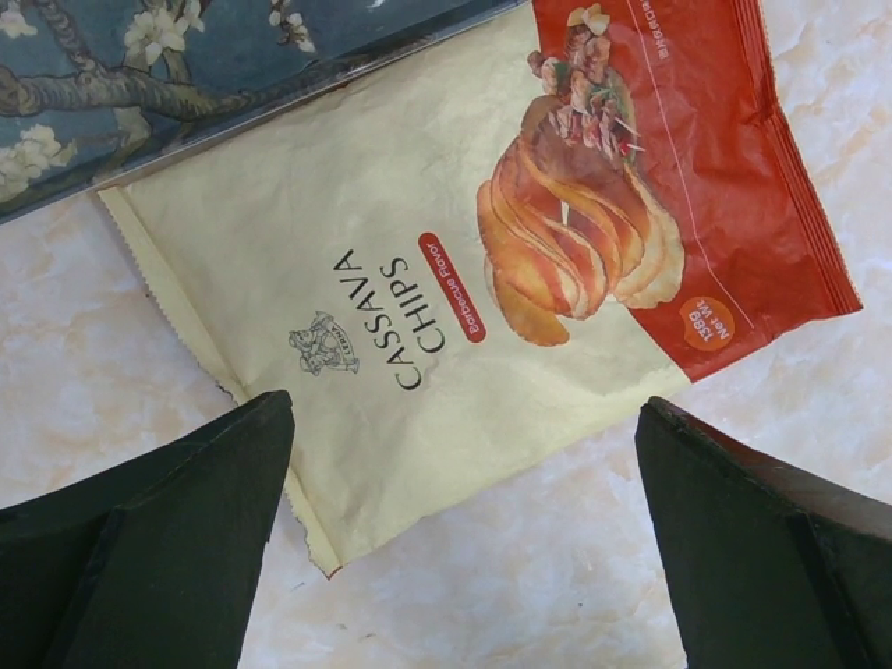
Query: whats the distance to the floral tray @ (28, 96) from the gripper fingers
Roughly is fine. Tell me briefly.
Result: Approximately 228mm.
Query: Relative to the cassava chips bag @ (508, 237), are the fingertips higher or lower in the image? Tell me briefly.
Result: In the image, the fingertips appear lower than the cassava chips bag @ (508, 237).
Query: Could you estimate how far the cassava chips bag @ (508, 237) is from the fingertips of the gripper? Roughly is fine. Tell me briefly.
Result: roughly 130mm
